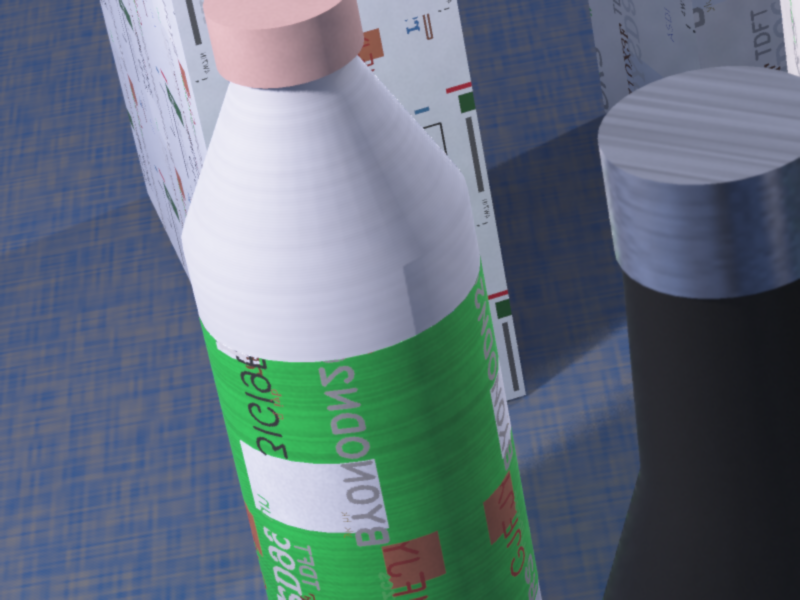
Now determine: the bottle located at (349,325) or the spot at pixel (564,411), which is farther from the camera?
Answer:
The spot at pixel (564,411).
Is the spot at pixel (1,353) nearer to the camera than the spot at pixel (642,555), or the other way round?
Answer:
The spot at pixel (642,555).
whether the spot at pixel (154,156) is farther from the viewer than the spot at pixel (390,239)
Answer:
Yes.
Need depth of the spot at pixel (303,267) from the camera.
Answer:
Around 22.5in.
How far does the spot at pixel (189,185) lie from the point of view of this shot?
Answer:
Around 29.0in.
